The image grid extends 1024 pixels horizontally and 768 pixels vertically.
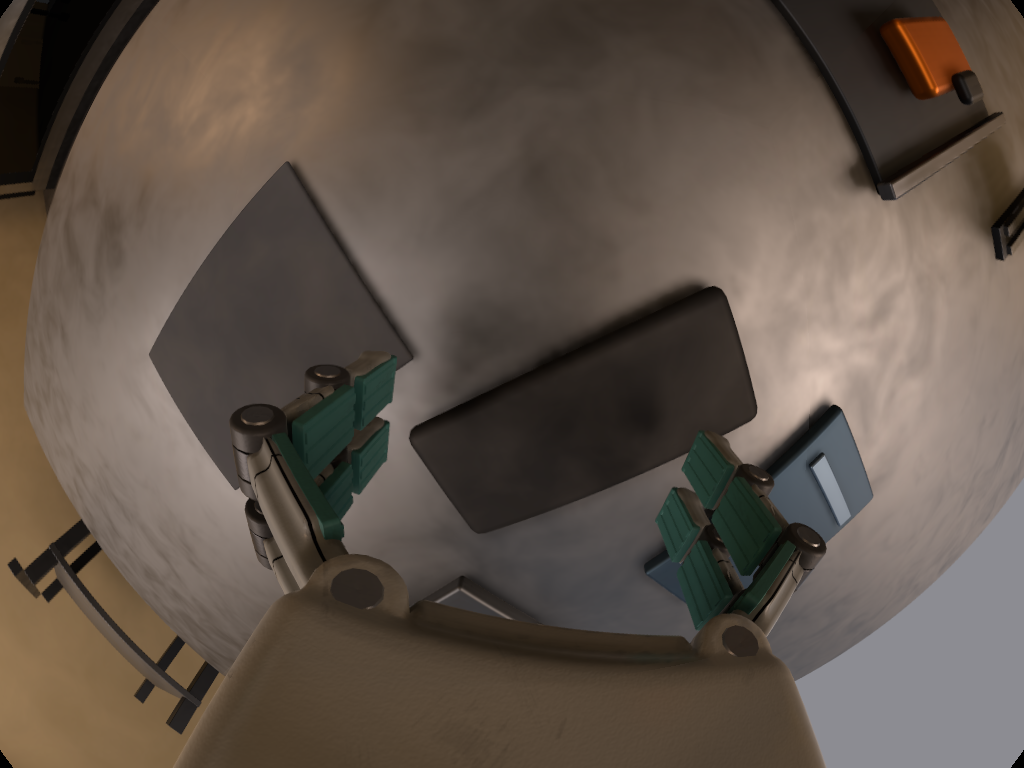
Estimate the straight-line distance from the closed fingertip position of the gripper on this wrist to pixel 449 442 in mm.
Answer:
46

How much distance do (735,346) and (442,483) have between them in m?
0.150

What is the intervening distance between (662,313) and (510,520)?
0.122 m

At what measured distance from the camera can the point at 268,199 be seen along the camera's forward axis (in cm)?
14.5

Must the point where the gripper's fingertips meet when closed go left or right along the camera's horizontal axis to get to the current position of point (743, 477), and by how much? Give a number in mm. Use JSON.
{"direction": "right", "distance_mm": 66}

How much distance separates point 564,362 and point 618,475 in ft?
0.198

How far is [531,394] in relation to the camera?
159 mm

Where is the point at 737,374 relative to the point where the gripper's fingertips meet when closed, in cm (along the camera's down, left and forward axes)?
(-2.9, -9.0, 0.2)

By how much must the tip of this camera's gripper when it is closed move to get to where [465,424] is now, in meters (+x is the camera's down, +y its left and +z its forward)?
(-0.007, 0.031, 0.020)

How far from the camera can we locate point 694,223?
0.140m

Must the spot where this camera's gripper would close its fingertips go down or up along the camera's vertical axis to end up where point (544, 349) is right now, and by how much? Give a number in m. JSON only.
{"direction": "up", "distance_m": 0.040}

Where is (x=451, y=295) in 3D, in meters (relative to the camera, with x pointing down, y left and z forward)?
(-0.038, 0.026, 0.160)

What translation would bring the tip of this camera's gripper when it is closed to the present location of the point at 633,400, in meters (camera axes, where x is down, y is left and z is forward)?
(-0.018, -0.041, 0.010)

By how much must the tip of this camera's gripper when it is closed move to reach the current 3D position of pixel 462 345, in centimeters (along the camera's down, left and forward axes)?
(-4.2, 3.3, 2.1)

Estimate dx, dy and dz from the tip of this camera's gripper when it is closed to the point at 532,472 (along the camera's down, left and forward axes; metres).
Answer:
(0.016, 0.001, 0.025)

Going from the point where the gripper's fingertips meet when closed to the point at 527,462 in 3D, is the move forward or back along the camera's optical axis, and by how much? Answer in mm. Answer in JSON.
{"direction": "forward", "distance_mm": 24}

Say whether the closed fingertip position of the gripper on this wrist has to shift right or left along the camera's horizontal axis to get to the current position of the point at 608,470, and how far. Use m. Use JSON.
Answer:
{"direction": "right", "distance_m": 0.034}

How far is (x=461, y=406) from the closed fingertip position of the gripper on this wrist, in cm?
4.2

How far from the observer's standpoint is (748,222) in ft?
0.449

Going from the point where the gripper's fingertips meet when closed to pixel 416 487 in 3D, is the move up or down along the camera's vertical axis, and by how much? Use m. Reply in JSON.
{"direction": "down", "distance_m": 0.031}
